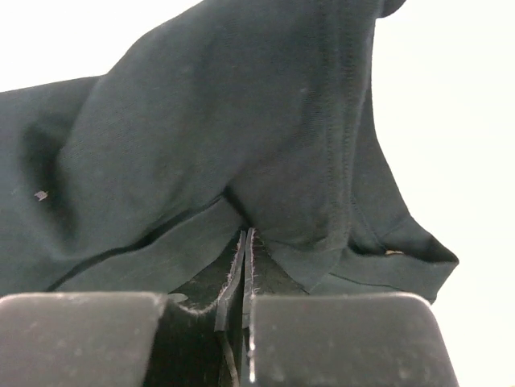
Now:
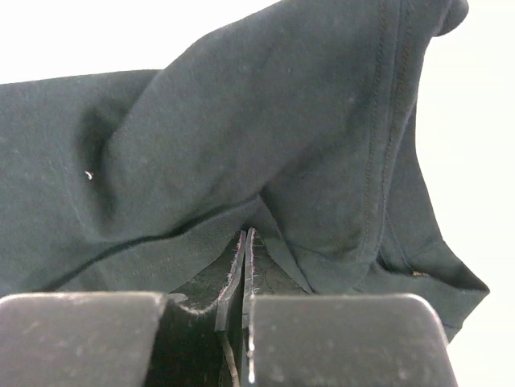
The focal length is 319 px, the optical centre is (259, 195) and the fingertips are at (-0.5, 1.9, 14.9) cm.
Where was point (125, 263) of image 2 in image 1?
[97, 278]
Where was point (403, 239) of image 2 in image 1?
[372, 220]
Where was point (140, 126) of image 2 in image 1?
[88, 140]
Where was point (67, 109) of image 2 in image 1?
[2, 129]
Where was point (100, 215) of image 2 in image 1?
[61, 234]
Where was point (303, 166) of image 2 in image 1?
[263, 162]
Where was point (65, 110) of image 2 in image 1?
[1, 131]
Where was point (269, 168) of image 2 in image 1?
[229, 168]
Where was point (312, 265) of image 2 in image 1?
[286, 257]
